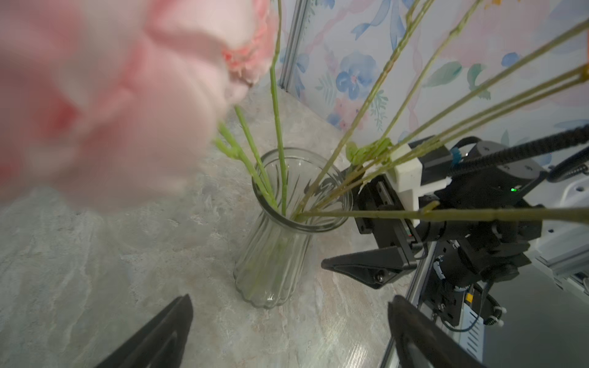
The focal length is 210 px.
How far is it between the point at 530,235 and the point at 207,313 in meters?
0.435

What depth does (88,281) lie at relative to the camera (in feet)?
0.912

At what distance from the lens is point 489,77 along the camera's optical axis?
497 millimetres

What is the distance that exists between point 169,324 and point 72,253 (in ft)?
1.133

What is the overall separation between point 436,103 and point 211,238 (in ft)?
2.212

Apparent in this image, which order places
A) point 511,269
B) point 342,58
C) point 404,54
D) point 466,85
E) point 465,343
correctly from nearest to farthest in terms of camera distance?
point 511,269, point 465,343, point 466,85, point 404,54, point 342,58

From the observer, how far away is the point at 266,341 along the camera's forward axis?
0.290 metres

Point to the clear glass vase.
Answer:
[280,242]

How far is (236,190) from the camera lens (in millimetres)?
443

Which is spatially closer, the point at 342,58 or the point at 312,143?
the point at 312,143

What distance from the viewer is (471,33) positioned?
48.9 cm

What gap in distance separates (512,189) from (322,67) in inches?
28.32

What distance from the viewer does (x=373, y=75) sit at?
2.191 ft

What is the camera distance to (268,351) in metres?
0.283

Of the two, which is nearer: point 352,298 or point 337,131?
point 352,298

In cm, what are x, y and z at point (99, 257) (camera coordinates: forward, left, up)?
(29.9, 27.7, -9.3)

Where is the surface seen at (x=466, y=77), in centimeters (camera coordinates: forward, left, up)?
(52.4, -45.1, 26.5)

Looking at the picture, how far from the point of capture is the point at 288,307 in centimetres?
32.5

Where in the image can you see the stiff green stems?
[279,134]
